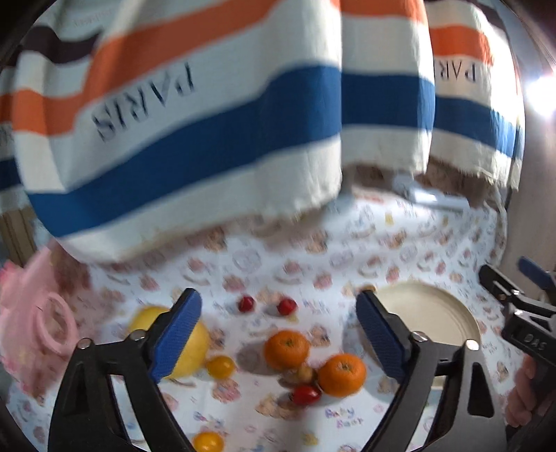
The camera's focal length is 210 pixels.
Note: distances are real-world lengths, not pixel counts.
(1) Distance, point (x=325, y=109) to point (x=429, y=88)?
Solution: about 143 mm
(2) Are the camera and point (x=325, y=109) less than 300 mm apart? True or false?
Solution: true
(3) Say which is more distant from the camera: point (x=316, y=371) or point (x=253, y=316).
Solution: point (x=253, y=316)
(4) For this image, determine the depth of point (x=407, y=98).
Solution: about 155 mm
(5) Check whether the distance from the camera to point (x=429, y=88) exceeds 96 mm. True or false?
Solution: true
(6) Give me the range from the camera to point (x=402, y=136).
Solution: about 177 mm
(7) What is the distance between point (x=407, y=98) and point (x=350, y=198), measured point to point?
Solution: about 156 mm
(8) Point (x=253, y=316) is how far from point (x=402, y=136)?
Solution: about 288 mm
